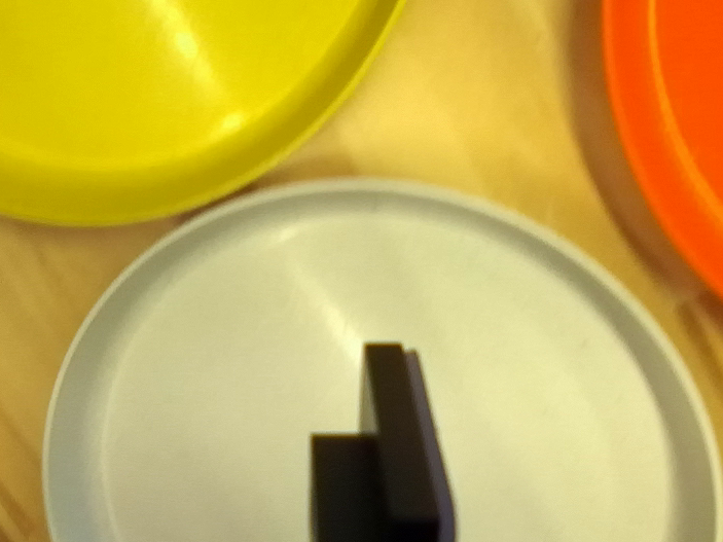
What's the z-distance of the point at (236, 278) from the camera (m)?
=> 0.403 meters.
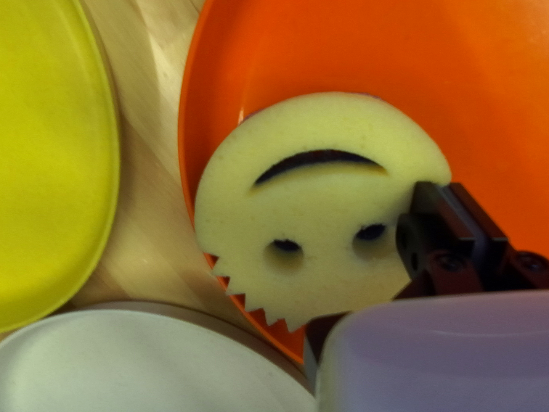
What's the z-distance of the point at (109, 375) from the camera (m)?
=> 0.258 meters.
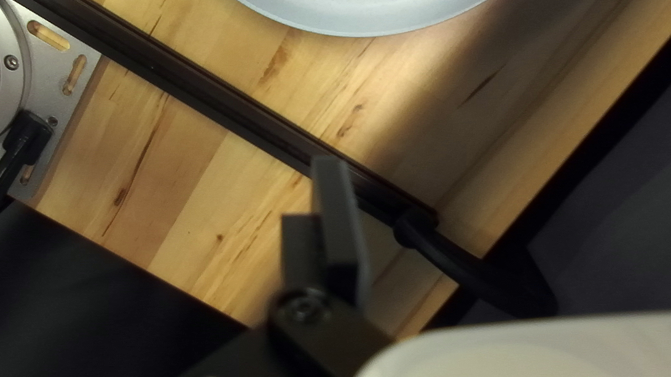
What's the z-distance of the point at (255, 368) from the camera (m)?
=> 0.098 meters.
